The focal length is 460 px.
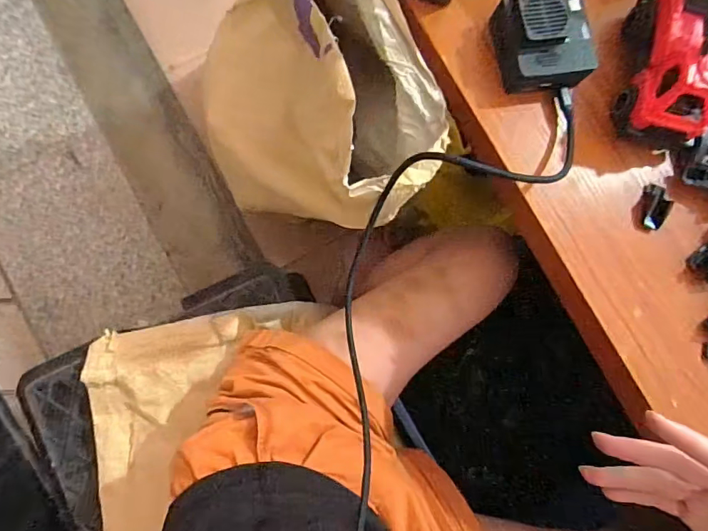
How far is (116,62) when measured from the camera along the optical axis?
3.426 ft

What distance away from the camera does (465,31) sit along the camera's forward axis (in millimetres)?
423

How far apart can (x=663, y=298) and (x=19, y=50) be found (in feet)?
4.388

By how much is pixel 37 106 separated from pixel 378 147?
0.947 meters

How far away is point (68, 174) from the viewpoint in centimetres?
103.2

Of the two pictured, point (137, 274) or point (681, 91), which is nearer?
point (681, 91)

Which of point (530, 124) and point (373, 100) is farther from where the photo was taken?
point (373, 100)

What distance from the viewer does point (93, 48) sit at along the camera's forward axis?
105.7 cm

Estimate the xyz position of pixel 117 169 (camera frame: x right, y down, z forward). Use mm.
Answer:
(-533, -215, 1036)

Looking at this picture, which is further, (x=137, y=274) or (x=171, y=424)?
(x=137, y=274)

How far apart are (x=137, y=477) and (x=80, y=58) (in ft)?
3.090

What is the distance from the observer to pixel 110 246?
3.333 feet

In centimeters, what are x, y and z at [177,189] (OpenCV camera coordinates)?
(-39.3, -17.0, 102.7)

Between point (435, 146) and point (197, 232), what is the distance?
767 millimetres

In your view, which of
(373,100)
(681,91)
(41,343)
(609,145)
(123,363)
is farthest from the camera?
(41,343)

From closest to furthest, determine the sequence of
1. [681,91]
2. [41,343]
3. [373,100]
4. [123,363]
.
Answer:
1. [681,91]
2. [373,100]
3. [123,363]
4. [41,343]

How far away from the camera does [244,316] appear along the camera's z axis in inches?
25.77

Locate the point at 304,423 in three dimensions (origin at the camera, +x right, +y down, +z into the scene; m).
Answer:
(-0.050, 0.161, 0.474)

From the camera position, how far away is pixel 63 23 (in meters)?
1.067

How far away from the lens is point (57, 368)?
0.671 meters

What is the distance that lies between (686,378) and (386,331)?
11.15 inches

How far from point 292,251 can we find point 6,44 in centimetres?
82.3

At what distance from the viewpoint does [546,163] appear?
42.0 centimetres
